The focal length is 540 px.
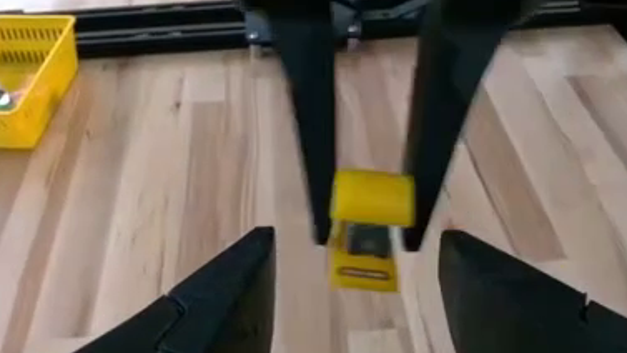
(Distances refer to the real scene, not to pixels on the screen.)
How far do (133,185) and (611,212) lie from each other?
1.323 ft

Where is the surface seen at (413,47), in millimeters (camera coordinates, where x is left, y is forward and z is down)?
(-112, 604, -145)

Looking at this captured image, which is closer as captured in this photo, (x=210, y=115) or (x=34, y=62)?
(x=210, y=115)

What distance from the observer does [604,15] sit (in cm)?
63.0

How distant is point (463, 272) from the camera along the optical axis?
0.304ft

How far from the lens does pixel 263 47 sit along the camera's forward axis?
59.2 cm

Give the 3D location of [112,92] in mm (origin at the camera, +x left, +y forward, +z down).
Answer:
(209, 557, -87)

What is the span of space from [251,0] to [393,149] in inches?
14.03

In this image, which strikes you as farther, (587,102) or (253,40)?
(253,40)

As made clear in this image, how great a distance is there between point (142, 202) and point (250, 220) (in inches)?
3.77

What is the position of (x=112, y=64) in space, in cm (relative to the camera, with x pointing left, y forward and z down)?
(22.2, 58.9, -12.4)

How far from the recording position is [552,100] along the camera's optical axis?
0.54m

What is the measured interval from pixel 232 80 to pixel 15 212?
24.1 centimetres

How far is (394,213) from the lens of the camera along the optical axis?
11.6 cm

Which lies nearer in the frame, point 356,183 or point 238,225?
point 356,183

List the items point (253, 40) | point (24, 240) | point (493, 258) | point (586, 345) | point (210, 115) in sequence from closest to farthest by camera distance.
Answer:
point (586, 345), point (493, 258), point (24, 240), point (210, 115), point (253, 40)

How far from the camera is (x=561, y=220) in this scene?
1.434ft

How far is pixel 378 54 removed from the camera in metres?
0.59

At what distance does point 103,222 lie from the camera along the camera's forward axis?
1.447 feet

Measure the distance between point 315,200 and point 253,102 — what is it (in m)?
0.42

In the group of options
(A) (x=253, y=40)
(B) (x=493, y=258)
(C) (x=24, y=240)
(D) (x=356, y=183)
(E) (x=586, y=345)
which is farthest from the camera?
(A) (x=253, y=40)

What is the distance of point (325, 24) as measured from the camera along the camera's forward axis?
0.410 ft

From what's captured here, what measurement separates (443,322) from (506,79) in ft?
0.98
